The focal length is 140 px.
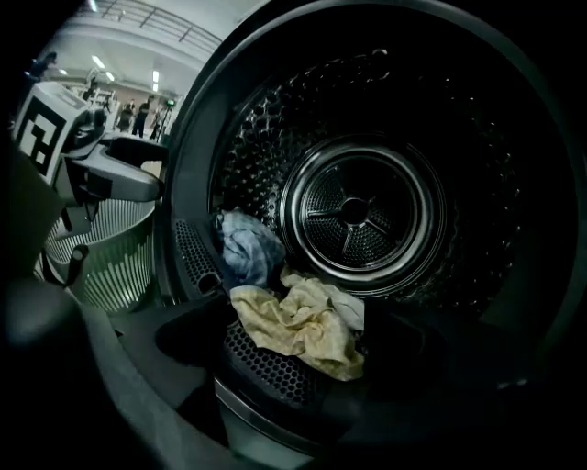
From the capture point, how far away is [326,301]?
139 mm

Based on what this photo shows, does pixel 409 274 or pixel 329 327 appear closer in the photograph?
pixel 329 327

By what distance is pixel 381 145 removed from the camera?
1.215 ft

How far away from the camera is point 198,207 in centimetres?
23.2

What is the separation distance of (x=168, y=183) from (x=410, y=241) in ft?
2.002

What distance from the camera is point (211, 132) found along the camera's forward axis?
0.189 meters

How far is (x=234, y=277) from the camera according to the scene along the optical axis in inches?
7.32

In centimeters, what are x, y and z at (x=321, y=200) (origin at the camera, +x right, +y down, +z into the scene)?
(11.4, -12.1, 53.1)

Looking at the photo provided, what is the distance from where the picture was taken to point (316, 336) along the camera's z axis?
0.105 meters

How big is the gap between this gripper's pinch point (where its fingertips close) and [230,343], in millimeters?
94

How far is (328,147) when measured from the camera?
46.7cm

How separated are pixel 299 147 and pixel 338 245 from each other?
1.276 feet

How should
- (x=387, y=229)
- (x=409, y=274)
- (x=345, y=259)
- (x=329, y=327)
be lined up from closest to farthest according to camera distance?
(x=329, y=327), (x=409, y=274), (x=387, y=229), (x=345, y=259)

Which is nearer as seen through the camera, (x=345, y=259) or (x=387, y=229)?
(x=387, y=229)

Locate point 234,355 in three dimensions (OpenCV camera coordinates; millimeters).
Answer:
(-62, 133, 112)

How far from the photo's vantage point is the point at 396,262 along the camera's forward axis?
1.241 feet

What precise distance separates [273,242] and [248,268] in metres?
0.082

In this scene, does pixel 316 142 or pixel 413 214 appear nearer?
pixel 413 214

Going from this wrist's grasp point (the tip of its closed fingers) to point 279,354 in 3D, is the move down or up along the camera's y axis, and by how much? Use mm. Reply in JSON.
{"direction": "down", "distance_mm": 71}

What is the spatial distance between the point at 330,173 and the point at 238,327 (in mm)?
541

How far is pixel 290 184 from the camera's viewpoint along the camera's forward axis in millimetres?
550

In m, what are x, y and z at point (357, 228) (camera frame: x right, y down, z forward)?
(0.227, -0.011, 0.459)

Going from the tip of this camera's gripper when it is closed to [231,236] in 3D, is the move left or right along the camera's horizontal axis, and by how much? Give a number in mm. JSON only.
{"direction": "left", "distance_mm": 103}

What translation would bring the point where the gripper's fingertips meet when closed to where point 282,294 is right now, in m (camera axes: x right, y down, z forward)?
(-0.011, 0.053, 0.114)

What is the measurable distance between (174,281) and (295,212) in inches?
18.77

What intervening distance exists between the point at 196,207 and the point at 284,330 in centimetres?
24.8

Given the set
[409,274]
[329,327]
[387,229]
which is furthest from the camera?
[387,229]
